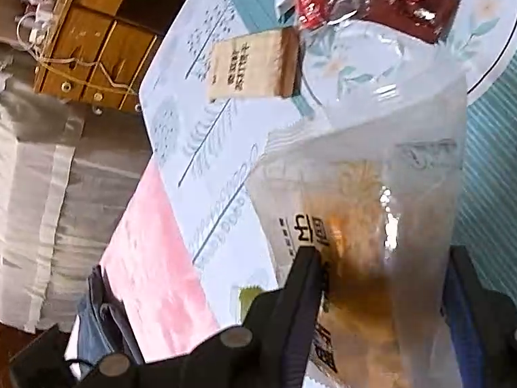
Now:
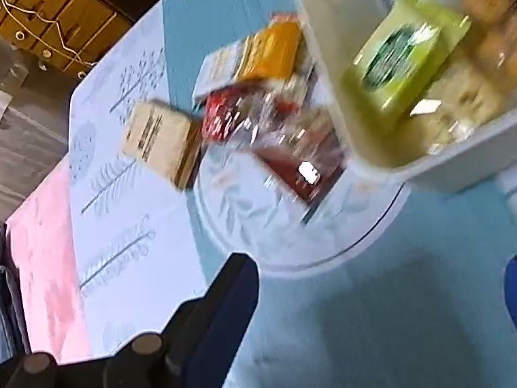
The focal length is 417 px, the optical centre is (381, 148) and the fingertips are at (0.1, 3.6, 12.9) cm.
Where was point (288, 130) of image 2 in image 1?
out of view
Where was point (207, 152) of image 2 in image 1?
[308, 51]
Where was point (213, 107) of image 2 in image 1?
out of view
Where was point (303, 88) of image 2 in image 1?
out of view
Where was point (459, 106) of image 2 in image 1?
out of view
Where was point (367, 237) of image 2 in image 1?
[508, 49]
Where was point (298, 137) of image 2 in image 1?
out of view
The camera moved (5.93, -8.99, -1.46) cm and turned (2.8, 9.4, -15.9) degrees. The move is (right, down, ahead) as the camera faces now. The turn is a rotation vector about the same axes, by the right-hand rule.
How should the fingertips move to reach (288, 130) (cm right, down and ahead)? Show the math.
Match in image 1: out of view, so can't triangulate
Estimated depth: about 27.7 cm
Right of the camera = (x - centre x) * depth / focal length = (288 - 381) * 27.7 / 417 = -6.2 cm
Down from the camera = (y - centre y) * depth / focal length = (130 - 148) * 27.7 / 417 = -1.2 cm
From the fingertips = (right, down, depth) - fingertips = (-6.2, -1.2, 27.7) - (0.1, 3.6, 12.9) = (-6.3, -4.8, 14.8) cm
Between the fingers? no
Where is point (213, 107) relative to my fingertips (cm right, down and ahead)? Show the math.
Match in image 1: out of view, so can't triangulate
Estimated depth: about 31.0 cm
Right of the camera: about -13.3 cm
Down from the camera: about -3.3 cm
From the fingertips = (right, down, depth) - fingertips = (-13.3, -3.3, 31.0) - (0.1, 3.6, 12.9) = (-13.4, -6.9, 18.1) cm
Between the fingers? no
